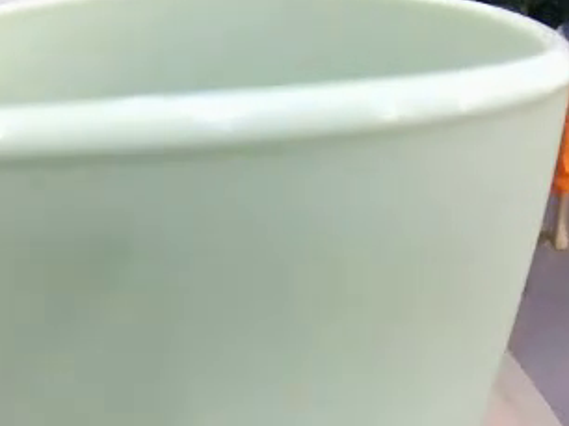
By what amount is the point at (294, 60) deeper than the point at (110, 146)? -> 7.4 centimetres.
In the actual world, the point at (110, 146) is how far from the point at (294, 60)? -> 7.8 centimetres.
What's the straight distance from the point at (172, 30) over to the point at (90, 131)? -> 8.1 centimetres.
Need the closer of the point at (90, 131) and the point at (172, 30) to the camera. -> The point at (90, 131).
